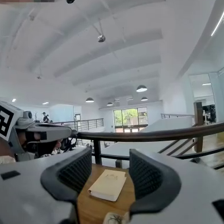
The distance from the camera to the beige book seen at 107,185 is 0.42 m.
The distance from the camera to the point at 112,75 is 4.73 m.
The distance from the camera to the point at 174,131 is 0.57 m.
